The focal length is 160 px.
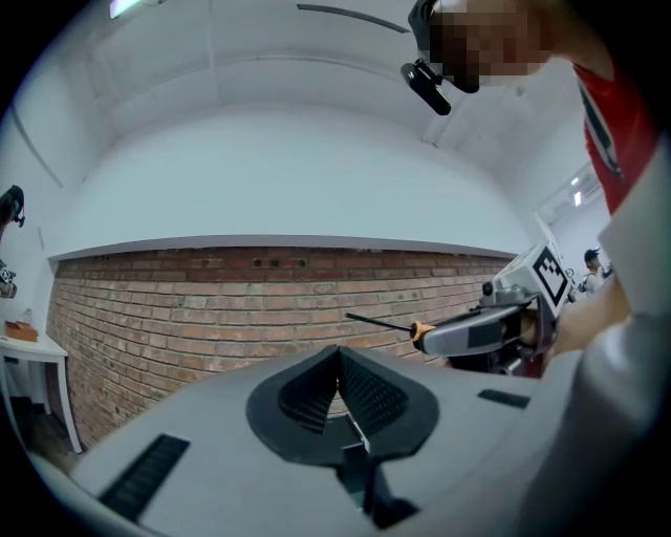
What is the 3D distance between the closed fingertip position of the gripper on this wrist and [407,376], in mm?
54

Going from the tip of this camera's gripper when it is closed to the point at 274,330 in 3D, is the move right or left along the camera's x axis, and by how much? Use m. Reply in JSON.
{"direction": "left", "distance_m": 0.243}

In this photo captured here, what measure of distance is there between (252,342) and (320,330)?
0.265m

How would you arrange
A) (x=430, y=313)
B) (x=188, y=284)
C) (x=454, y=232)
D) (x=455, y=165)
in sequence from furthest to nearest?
(x=455, y=165) > (x=454, y=232) > (x=430, y=313) > (x=188, y=284)

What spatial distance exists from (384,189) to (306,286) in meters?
0.659

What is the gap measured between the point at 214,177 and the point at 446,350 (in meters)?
1.003

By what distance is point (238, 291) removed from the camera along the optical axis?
1.917 ft

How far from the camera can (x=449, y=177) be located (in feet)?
3.650

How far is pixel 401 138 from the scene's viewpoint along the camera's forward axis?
3.971 ft

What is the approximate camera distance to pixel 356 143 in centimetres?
96.9

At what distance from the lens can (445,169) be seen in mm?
1171

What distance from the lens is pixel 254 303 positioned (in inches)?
22.86

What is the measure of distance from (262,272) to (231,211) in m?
0.285

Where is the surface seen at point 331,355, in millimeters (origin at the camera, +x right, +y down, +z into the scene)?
(-3, 59, 99)

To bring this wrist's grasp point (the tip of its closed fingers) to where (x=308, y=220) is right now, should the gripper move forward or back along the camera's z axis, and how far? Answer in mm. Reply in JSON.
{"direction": "forward", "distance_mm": 500}

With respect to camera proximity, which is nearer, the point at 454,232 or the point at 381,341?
the point at 381,341

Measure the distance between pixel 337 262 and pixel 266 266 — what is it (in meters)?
0.311

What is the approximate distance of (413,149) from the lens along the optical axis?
117.0 centimetres

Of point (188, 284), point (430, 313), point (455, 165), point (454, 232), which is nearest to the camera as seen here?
point (188, 284)

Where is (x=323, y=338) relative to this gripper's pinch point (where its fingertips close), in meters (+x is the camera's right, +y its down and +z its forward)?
(-0.056, 0.219, 0.477)

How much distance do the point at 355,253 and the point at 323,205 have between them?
27.2 cm

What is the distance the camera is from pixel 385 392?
0.201ft

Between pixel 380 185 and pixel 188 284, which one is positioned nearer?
pixel 188 284

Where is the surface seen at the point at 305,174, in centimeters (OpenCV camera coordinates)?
(-15.1, -47.0, 71.7)

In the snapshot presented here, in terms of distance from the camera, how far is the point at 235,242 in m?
0.578

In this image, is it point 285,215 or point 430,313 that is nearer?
point 285,215

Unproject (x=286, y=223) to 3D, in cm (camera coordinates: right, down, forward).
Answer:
(-18.9, -17.2, 58.4)
